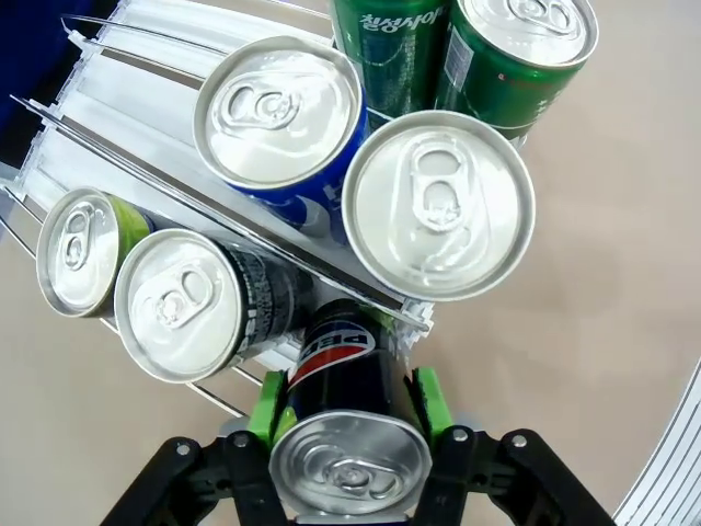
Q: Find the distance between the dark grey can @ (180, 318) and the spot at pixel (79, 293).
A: ~2.0 inches
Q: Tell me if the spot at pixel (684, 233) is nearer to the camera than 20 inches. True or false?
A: true
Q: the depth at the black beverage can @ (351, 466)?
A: ~4.4 inches
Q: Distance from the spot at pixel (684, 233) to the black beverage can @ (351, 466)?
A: ~11.5 inches
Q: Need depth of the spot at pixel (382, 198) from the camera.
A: ~4.0 inches
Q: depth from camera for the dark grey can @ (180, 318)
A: ~4.9 inches
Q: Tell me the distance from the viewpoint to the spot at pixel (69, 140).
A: ~10.6 inches
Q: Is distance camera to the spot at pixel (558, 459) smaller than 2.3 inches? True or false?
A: false
